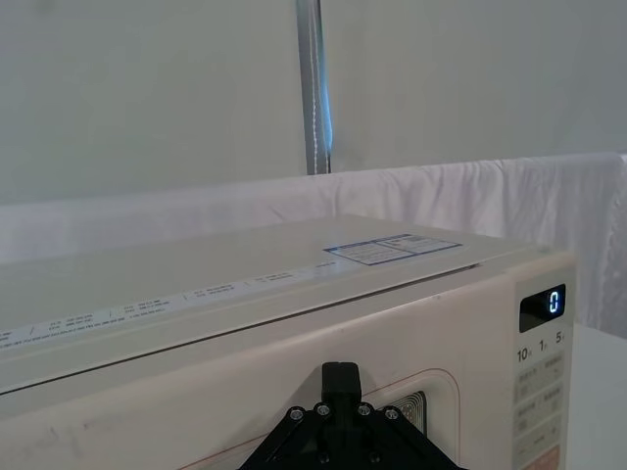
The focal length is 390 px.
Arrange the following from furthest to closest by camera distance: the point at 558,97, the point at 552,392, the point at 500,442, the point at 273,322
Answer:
1. the point at 558,97
2. the point at 552,392
3. the point at 500,442
4. the point at 273,322

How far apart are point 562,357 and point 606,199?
80.9cm

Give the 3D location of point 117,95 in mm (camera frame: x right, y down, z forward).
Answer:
(-330, -234, 639)

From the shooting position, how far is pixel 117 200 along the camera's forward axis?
1.495 ft

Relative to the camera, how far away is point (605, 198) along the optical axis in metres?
0.898

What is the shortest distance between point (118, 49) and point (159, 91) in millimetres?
86

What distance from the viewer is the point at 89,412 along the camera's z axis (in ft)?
0.481

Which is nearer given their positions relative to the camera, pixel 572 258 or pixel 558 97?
pixel 572 258

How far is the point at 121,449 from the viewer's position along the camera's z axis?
0.151 metres

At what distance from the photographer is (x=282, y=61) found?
0.755 m

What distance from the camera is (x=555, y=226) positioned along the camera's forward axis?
0.827 metres

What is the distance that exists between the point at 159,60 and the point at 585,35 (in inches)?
46.25

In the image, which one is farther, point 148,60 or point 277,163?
point 277,163

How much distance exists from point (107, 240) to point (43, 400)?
33.1 centimetres

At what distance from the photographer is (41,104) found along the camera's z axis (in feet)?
1.952

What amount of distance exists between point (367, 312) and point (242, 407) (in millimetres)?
72

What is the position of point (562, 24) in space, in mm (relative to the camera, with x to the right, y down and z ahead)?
(682, -585, 1064)

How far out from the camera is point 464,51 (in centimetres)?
93.3

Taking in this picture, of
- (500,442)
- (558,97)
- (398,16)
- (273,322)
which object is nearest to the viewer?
(273,322)

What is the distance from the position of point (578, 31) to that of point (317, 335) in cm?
134.1

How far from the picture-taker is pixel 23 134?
0.589 meters

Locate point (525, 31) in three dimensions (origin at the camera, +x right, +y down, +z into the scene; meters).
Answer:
(0.549, -0.536, 1.008)

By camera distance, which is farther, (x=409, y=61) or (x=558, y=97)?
(x=558, y=97)
